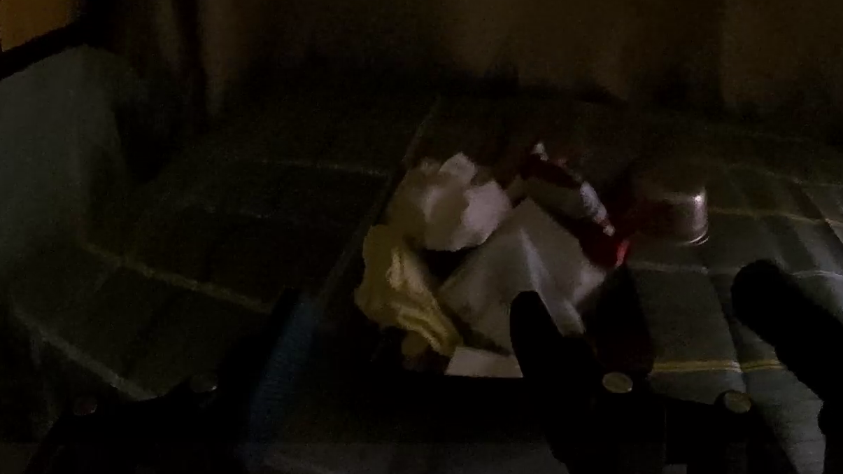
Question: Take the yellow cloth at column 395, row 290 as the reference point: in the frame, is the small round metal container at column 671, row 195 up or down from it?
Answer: Up.

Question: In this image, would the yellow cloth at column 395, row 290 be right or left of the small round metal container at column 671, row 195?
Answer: Left.

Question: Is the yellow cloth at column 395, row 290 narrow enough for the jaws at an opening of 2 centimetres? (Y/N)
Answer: N.

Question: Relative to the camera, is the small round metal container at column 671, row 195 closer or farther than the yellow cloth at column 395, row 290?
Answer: Farther.

